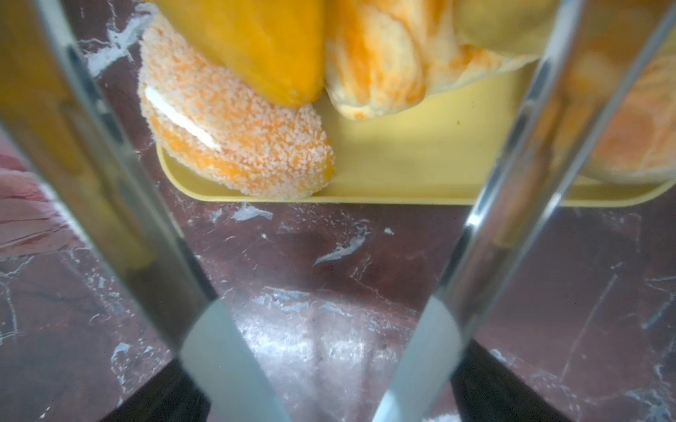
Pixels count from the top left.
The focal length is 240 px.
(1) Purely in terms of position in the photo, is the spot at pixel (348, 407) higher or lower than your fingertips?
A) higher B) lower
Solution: B
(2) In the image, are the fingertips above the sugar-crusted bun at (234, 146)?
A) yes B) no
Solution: B
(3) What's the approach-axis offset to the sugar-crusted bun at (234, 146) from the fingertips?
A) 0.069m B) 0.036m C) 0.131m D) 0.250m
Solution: B
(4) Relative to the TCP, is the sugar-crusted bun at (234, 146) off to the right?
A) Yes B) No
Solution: B
